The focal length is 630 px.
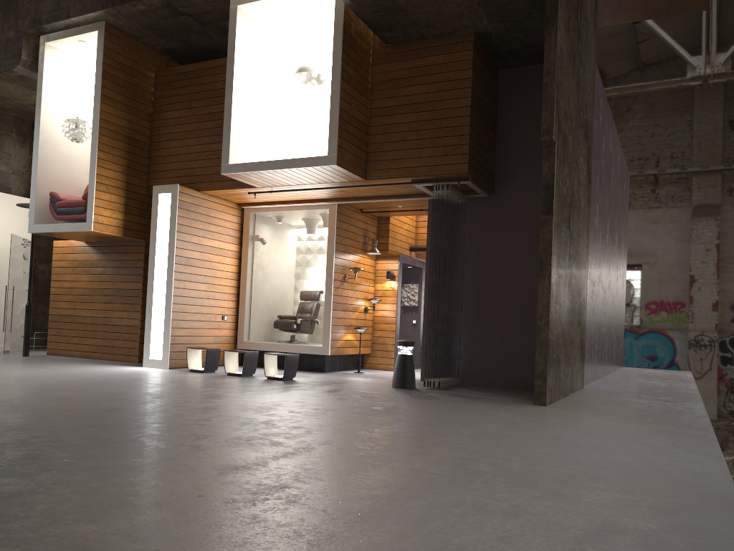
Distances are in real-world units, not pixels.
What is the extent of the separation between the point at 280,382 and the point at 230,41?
5.22m

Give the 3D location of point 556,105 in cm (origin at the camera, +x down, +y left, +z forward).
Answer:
(-245, -230, 771)

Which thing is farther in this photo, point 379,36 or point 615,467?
point 379,36

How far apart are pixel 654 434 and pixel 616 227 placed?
10985 millimetres

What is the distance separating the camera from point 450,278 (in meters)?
9.46

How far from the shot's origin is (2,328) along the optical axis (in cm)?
1290

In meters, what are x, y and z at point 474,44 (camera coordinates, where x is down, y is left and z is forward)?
(-3.70, -1.51, 8.97)

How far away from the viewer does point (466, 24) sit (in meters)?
8.75

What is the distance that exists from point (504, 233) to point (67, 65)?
848cm

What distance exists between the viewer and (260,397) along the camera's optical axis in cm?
727

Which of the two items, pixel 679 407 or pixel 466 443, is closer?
pixel 466 443

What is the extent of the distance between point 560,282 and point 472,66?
329cm

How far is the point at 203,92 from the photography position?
11.1 meters

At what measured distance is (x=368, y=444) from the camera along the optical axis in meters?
4.67

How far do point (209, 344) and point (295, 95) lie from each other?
4.67 meters

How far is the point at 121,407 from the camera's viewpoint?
19.6 ft

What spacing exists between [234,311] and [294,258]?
2095mm

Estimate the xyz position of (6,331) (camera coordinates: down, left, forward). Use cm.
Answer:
(46, 690, 1216)

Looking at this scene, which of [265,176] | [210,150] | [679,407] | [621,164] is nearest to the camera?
[679,407]

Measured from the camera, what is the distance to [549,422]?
6.26 m

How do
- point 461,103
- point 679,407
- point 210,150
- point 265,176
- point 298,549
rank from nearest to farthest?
point 298,549 → point 679,407 → point 461,103 → point 265,176 → point 210,150

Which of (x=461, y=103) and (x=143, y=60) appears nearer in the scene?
(x=461, y=103)

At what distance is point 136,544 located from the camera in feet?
7.89
